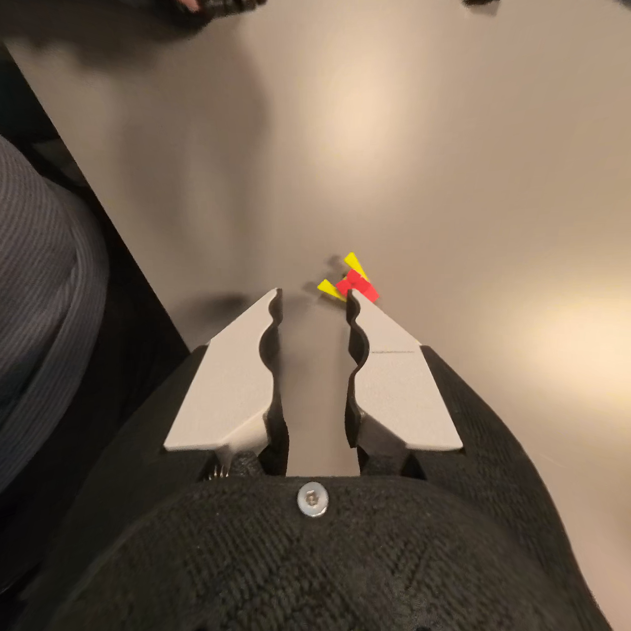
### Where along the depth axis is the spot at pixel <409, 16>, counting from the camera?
18.8 centimetres

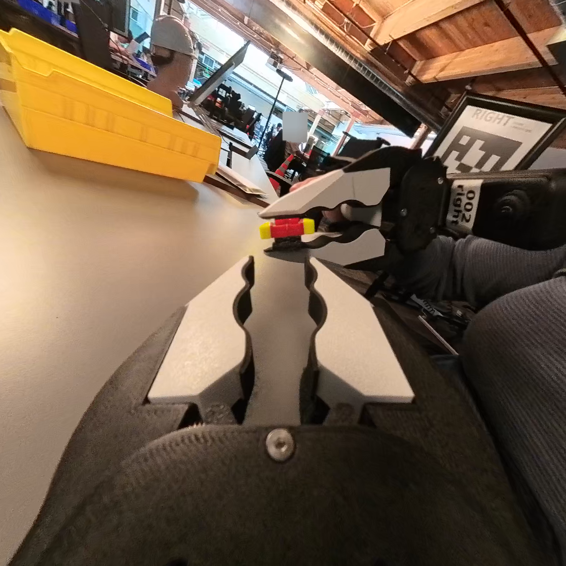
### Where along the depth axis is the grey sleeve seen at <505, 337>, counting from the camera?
21.6 centimetres

